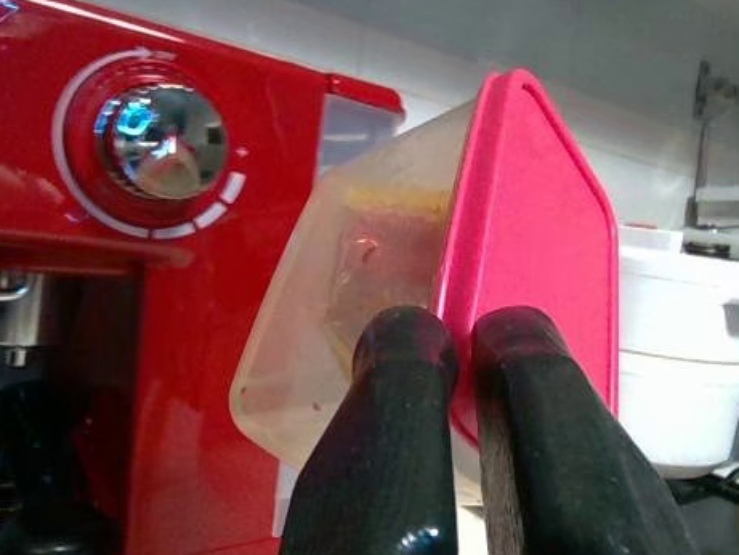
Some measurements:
Given the container located at (x=529, y=252) and the spot at pixel (x=726, y=416), the farther one from the lens is the spot at pixel (x=726, y=416).
The spot at pixel (x=452, y=76) sits 26.1 inches from the camera.
The distance between the lens and the spot at pixel (x=553, y=459) is 2.5 inches.
Measured point to point, the container located at (x=529, y=252) and the spot at pixel (x=726, y=416) are 17.9 inches apart.
When the spot at pixel (x=85, y=188) and the spot at pixel (x=306, y=31) are compared by camera distance, the farther is the spot at pixel (x=306, y=31).
Measured from the camera, the spot at pixel (x=262, y=169) is 11.4 inches away.
From the lens, the spot at pixel (x=310, y=180) is about 11.9 inches away.
